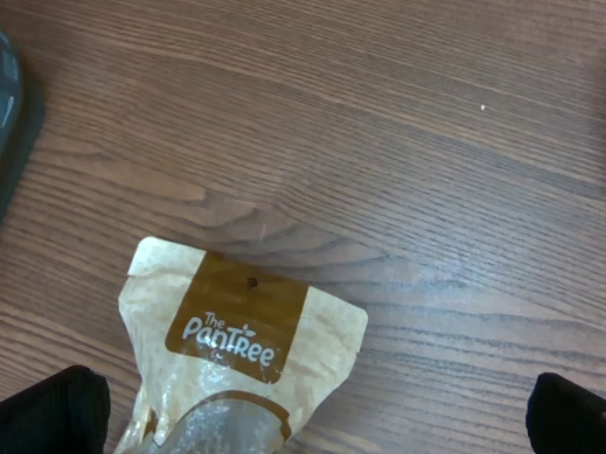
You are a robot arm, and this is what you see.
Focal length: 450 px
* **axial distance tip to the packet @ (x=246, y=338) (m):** 0.130
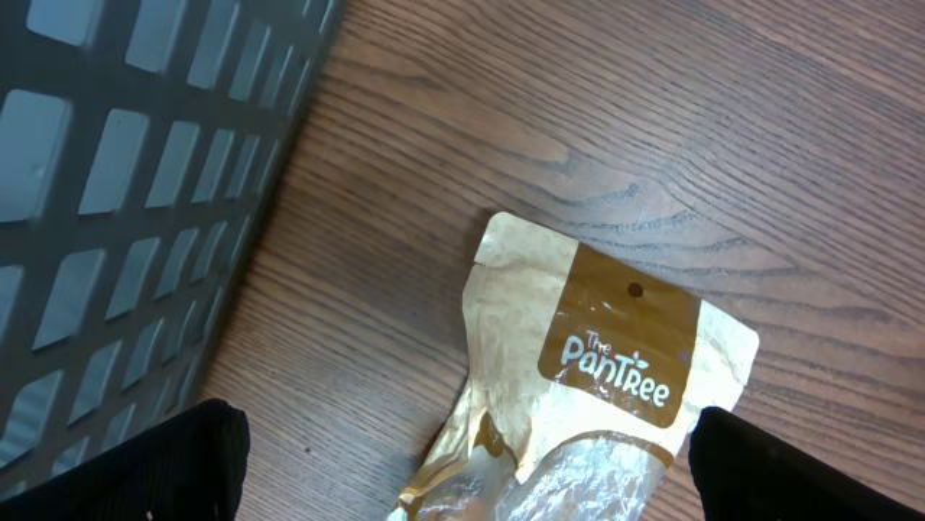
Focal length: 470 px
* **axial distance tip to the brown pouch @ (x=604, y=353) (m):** 0.099
